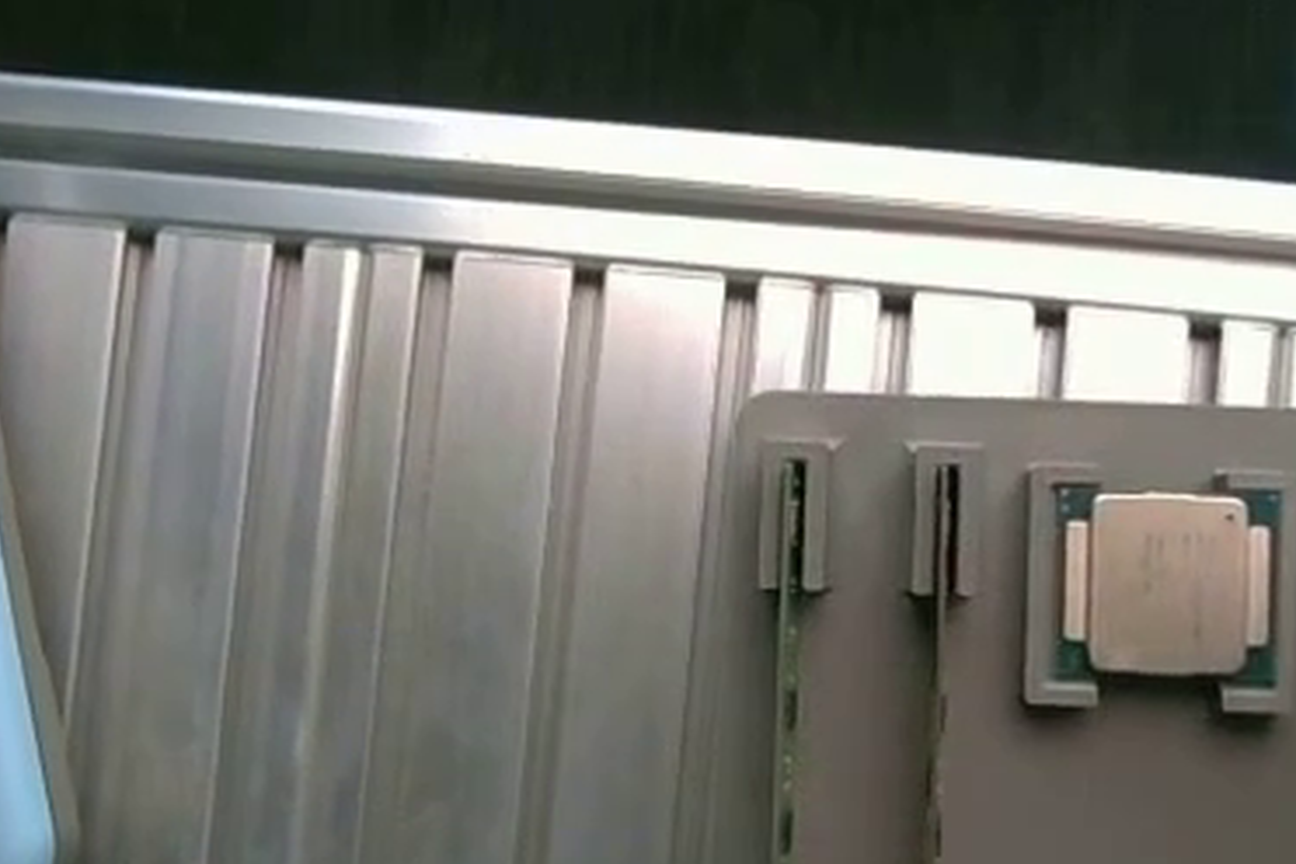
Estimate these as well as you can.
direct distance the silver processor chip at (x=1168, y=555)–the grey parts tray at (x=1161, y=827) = 6.9 cm
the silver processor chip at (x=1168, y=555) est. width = 3.8 cm
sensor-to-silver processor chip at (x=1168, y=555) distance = 32.9 cm
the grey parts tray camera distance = 34.0 cm
